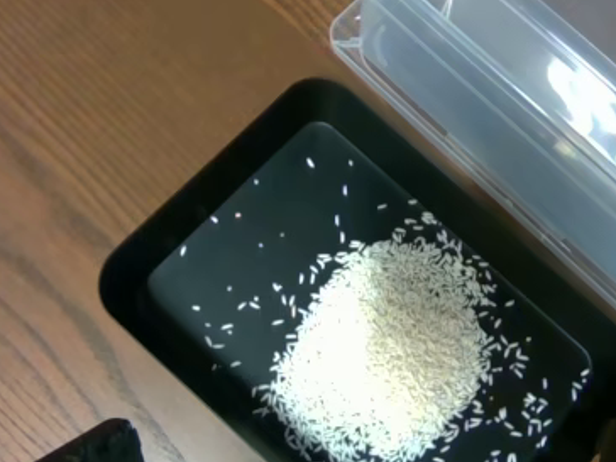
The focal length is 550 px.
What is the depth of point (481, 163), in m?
0.37
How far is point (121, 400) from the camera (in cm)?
31.5
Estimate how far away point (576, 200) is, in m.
0.32
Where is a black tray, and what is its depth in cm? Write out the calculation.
Location: (253, 251)
Opposite edges: (267, 460), (487, 214)
Size in pixels = sqrt((487 - 267)**2 + (460 - 214)**2) = 330 px
Actual size ~ 20.1 cm
Depth = focal length * actual size / size in pixels = 550 * 20.1 / 330 = 33.5 cm
